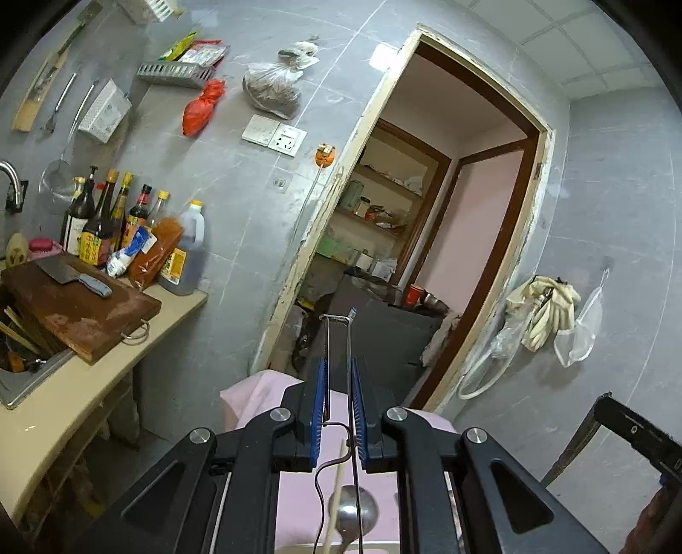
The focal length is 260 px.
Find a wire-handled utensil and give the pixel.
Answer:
[348,336]

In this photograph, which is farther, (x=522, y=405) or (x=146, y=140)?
(x=522, y=405)

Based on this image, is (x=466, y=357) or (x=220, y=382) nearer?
(x=220, y=382)

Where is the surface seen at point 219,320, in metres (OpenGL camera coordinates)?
(-0.363, -0.071, -0.752)

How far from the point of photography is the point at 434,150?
183.3cm

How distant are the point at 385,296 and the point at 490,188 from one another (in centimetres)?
97.4

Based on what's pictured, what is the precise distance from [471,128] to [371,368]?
1924mm

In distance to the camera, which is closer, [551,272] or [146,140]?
[146,140]

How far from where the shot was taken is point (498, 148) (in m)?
1.28

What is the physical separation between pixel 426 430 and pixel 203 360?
867 mm

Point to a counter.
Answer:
[85, 383]

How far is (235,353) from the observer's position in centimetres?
78.8

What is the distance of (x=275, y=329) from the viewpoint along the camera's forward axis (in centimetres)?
79.6

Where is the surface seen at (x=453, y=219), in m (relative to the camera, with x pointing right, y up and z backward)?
(0.826, 0.551, -1.679)

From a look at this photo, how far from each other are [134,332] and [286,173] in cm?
55.5

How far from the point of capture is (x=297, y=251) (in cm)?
73.8

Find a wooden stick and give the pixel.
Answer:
[336,490]

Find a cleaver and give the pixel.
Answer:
[72, 277]

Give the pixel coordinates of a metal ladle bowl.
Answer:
(353, 513)

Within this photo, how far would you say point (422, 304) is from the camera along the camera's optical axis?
1400 millimetres

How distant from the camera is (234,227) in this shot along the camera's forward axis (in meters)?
0.69

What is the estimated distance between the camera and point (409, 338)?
1289mm
